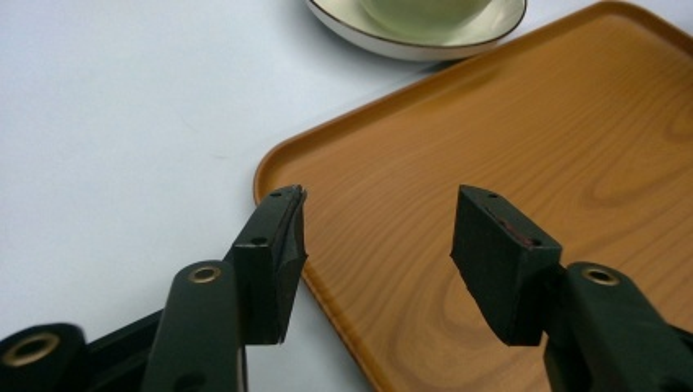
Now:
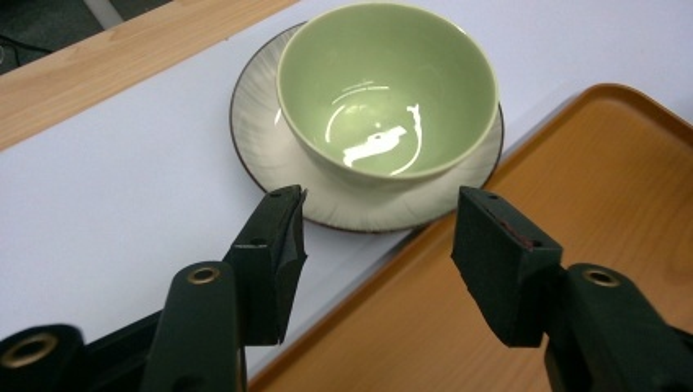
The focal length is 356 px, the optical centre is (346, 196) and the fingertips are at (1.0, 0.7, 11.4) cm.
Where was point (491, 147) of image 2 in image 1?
[516, 5]
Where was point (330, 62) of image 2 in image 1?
out of view
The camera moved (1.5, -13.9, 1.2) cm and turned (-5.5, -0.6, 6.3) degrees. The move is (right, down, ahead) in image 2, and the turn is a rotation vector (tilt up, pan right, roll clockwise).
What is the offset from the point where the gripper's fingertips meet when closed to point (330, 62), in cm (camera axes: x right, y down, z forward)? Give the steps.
Match in image 1: out of view, so can't triangulate
Estimated depth ≈ 23.8 cm
Right of the camera = (x - centre x) · depth / focal length = (330 - 346) · 23.8 / 356 = -1.1 cm
Down from the camera = (y - centre y) · depth / focal length = (62 - 196) · 23.8 / 356 = -9.0 cm
Offset = (right, down, depth) - fingertips = (-1.1, -9.0, 23.8) - (1.0, 0.7, 11.4) = (-2.1, -9.7, 12.4) cm
Between the fingers? no
